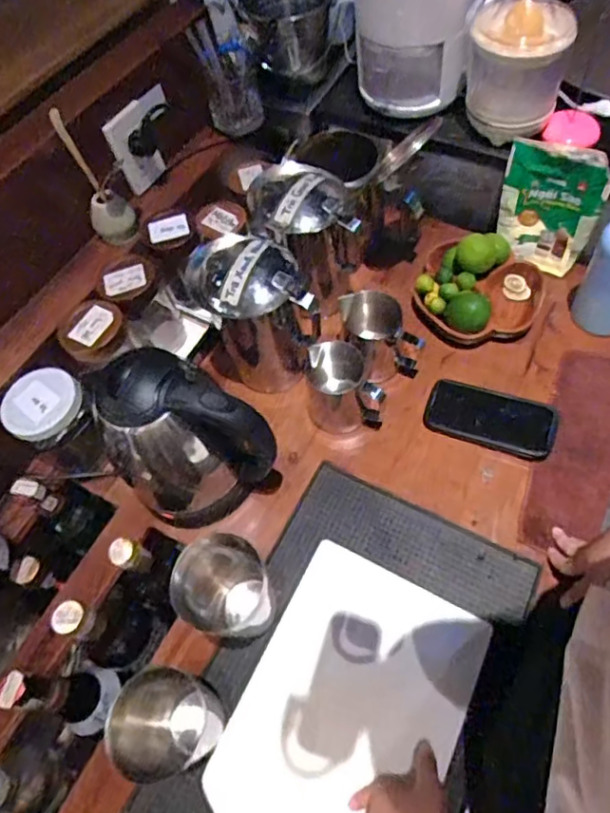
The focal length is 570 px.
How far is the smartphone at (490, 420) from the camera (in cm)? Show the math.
Edges: (426, 404), (555, 438)
Real span across the view ≈ 17.9 cm
Span in the image = √((555 - 426)² + (438 - 404)²) = 133 px
Distance from the camera = focal length × real span / span in the image = 570 × 17.9 / 133 = 76.7 cm
